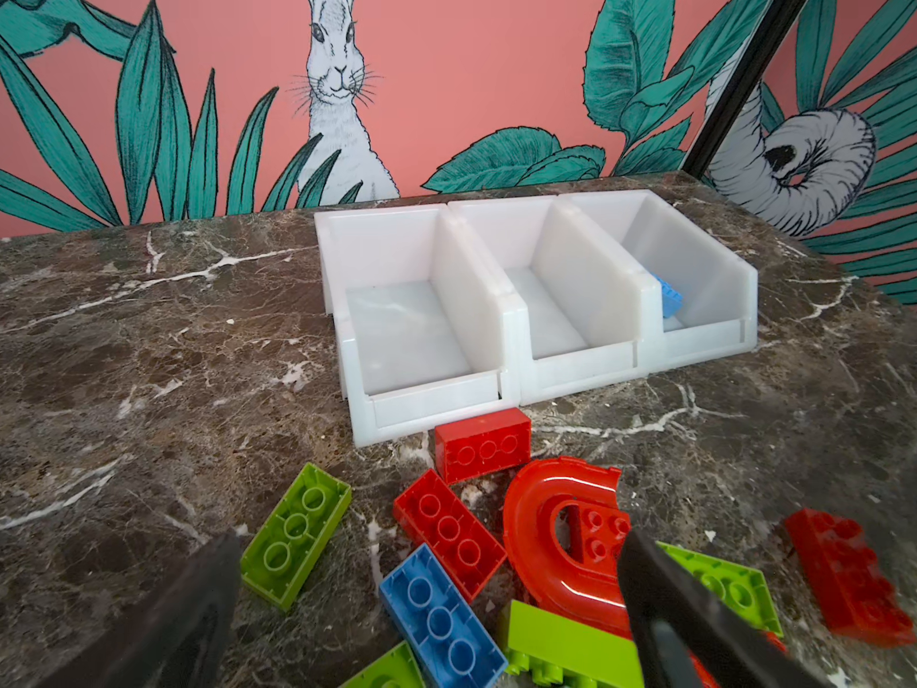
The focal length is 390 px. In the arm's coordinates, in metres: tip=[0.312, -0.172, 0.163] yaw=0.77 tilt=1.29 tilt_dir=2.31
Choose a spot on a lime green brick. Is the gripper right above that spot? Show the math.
Lime green brick: at (281, 555)
Where the gripper would land: (391, 664)
Error right in the picture ≈ -0.062 m
Error up in the picture ≈ 0.044 m
Picture right, in the arm's axes = (cos(yaw), sin(yaw)) = (cos(0.77), sin(0.77)) = (0.718, 0.696)
Picture up, in the arm's axes = (-sin(yaw), cos(yaw)) = (-0.696, 0.718)
Move = error right × picture right + error up × picture up = -0.062 × (0.718, 0.696) + 0.044 × (-0.696, 0.718) = (-0.075, -0.012) m
New position = tip + move = (0.312, -0.172) + (-0.075, -0.012) = (0.237, -0.184) m
Distance to move = √((-0.075)² + (-0.012)²) = 0.076 m
Lined up (within 0.02 m)? 0.076 ≥ 0.02, so no
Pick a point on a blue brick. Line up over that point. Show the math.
Blue brick: at (434, 617)
Where the gripper would land: (391, 664)
Error right in the picture ≈ 0.020 m
Error up in the picture ≈ 0.017 m
Picture right, in the arm's axes = (cos(yaw), sin(yaw)) = (cos(0.77), sin(0.77)) = (0.718, 0.696)
Picture up, in the arm's axes = (-sin(yaw), cos(yaw)) = (-0.696, 0.718)
Move = error right × picture right + error up × picture up = 0.020 × (0.718, 0.696) + 0.017 × (-0.696, 0.718) = (0.003, 0.026) m
New position = tip + move = (0.312, -0.172) + (0.003, 0.026) = (0.315, -0.146) m
Distance to move = √(0.003² + 0.026²) = 0.026 m
Lined up to begin with (within 0.02 m)? 0.026 ≥ 0.02, so no
